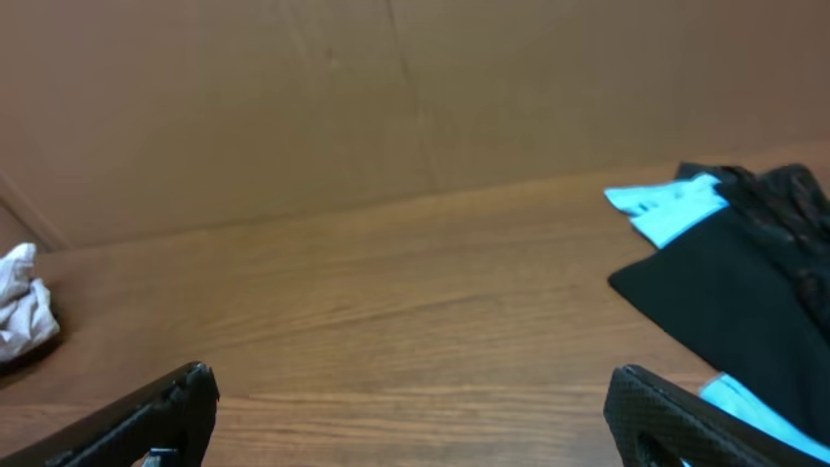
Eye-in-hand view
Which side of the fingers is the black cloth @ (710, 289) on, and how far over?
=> Right 10.6 in
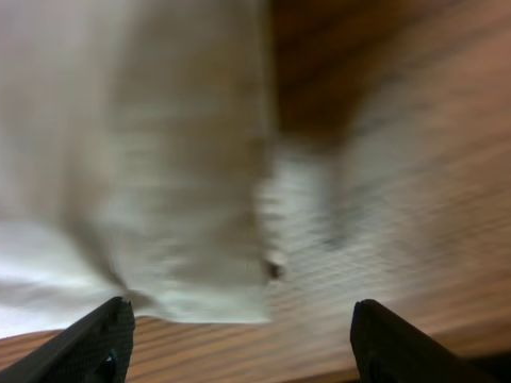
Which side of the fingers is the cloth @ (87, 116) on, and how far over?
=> Left 1.4 in
